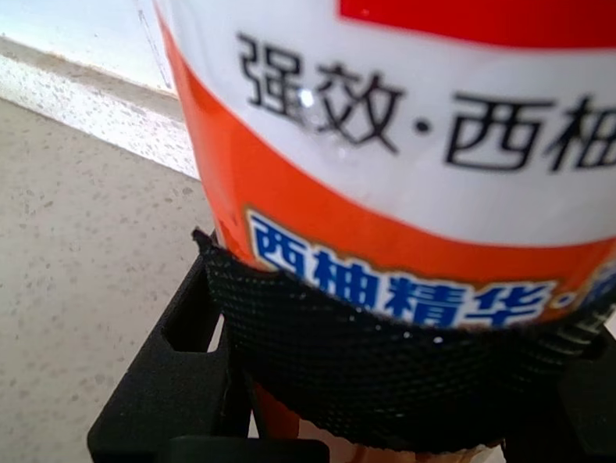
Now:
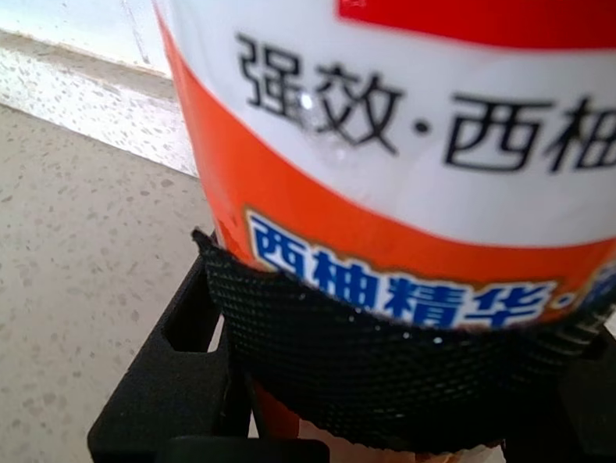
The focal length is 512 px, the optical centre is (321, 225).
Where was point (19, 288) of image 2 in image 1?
[67, 285]
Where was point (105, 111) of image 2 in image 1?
[132, 127]
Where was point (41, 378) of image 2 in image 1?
[91, 362]
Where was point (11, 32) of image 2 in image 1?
[45, 52]
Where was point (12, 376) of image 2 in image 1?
[68, 360]
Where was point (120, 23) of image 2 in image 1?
[146, 53]
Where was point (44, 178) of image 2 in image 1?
[79, 185]
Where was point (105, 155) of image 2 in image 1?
[132, 163]
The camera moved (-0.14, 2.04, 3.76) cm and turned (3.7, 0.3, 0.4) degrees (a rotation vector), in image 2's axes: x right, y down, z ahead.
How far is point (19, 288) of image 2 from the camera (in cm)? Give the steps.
Same point in image 1: (67, 285)
Lens distortion: small
Without the rotation = (67, 285) rotated by (-3.7, -0.3, -0.4) degrees = (62, 321)
Shift in x = 62 - 19 = 43 px
Pixels from centre = 62 - 321 = -259 px
Depth = (focal length * move right - pixels from centre * move ahead) / shift = (512 * (-0.14) - (-259) * 3.76) / 43 = (-71.68 - (-973.84)) / 43 = 902.16 / 43 = 21.0 cm
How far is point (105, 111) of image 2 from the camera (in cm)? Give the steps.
Same point in image 1: (132, 127)
Lens distortion: small
Without the rotation = (132, 127) rotated by (-3.7, -0.3, -0.4) degrees = (130, 162)
Shift in y = 162 - 111 = 51 px
Pixels from centre = 162 - 225 = -63 px
Depth = (focal length * move down - pixels from centre * move ahead) / shift = (512 * 2.04 - (-63) * 3.76) / 51 = (1044.48 - (-236.88)) / 51 = 1281.36 / 51 = 25.1 cm
